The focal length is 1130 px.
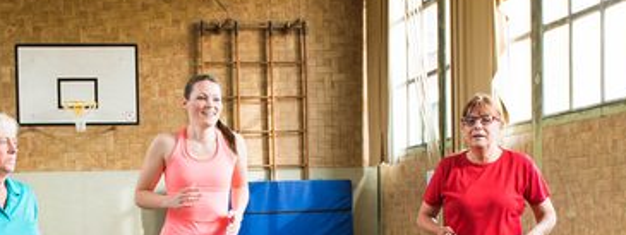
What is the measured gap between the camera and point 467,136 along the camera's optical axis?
442cm

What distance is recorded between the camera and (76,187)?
17.1m

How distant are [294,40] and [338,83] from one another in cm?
99

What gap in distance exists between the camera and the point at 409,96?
53.2 feet

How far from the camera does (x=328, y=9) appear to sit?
18118 millimetres

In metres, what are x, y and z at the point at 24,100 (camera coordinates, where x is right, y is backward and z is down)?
(-4.38, -17.05, -0.26)

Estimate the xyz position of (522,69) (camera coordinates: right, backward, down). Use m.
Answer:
(2.28, -12.44, -0.52)

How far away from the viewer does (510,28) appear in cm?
1275

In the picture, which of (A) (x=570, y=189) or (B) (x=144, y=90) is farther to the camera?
(B) (x=144, y=90)

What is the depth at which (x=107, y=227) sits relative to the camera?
17.3 meters

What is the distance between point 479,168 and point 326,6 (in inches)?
544

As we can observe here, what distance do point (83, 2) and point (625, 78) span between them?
31.0 feet

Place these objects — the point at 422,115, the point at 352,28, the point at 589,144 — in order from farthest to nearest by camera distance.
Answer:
the point at 352,28, the point at 422,115, the point at 589,144

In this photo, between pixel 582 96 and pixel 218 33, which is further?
pixel 218 33

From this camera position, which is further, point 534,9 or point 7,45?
point 7,45

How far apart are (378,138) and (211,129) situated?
39.9 feet

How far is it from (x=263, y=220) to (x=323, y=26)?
10.9 ft

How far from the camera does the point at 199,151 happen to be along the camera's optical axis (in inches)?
188

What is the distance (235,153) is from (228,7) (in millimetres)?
13041

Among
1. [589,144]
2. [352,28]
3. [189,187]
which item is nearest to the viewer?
[189,187]

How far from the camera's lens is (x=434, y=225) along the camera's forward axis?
14.7 ft

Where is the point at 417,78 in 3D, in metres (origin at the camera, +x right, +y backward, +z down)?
(1.41, -15.35, -0.53)

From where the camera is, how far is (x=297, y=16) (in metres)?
18.0
